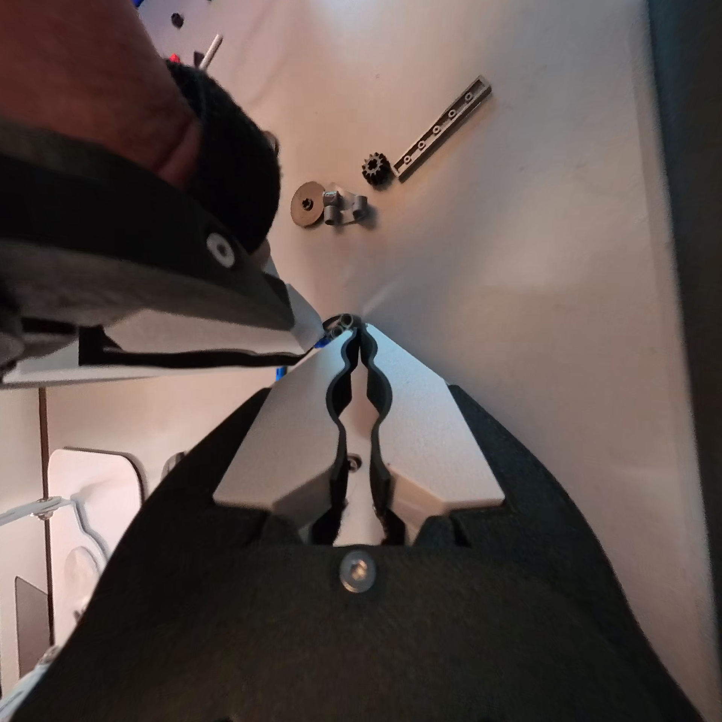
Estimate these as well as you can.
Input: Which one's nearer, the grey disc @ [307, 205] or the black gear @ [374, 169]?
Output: black gear
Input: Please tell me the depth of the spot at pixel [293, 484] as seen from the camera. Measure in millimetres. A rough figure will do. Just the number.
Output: 67
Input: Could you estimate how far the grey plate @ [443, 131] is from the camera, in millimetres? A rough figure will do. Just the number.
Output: 131
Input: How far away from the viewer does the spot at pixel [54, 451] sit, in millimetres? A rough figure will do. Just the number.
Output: 308
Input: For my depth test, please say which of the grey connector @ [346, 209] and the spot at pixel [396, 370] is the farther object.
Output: grey connector @ [346, 209]
